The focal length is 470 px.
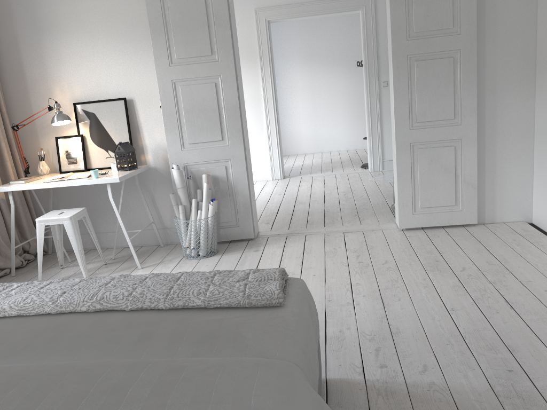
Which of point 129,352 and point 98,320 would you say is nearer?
point 129,352

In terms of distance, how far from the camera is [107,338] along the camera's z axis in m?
1.57

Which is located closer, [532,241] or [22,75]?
[532,241]

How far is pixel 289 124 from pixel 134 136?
5.90 m

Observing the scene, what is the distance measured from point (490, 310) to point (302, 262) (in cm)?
146

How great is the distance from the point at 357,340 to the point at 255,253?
166 centimetres

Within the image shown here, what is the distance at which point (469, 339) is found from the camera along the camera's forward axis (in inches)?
93.3

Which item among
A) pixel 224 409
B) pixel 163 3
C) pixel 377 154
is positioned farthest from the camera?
pixel 377 154

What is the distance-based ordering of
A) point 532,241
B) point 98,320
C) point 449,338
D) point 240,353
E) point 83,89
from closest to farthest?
point 240,353 → point 98,320 → point 449,338 → point 532,241 → point 83,89

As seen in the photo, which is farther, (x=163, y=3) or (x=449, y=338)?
(x=163, y=3)

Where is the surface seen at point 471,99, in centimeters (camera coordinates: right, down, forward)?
(162, -85, 387)

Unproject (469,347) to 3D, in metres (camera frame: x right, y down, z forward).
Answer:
(0.95, 0.70, 2.30)

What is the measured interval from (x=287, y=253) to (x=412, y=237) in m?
1.07

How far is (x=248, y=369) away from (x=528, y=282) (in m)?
2.32

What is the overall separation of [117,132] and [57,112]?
20.3 inches

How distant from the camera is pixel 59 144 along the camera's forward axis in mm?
4300

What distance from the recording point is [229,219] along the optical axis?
431cm

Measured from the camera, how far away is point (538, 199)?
396cm

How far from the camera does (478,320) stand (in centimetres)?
255

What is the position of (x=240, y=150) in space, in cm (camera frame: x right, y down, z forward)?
(-29, -47, 417)

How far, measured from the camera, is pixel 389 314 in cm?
271

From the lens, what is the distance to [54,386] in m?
1.22

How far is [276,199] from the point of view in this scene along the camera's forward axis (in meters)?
5.97
